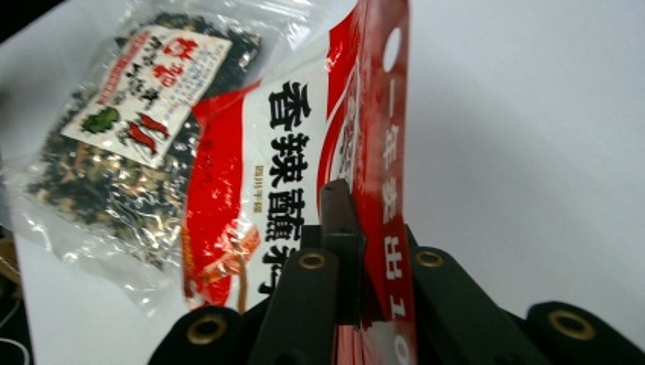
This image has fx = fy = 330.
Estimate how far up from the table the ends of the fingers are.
Roughly 10.0 cm.

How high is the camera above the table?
Roughly 20.7 cm.

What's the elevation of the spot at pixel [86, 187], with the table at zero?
Roughly 2.0 cm.

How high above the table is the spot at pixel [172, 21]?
Roughly 1.6 cm.

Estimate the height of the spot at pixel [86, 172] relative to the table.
Roughly 2.3 cm.

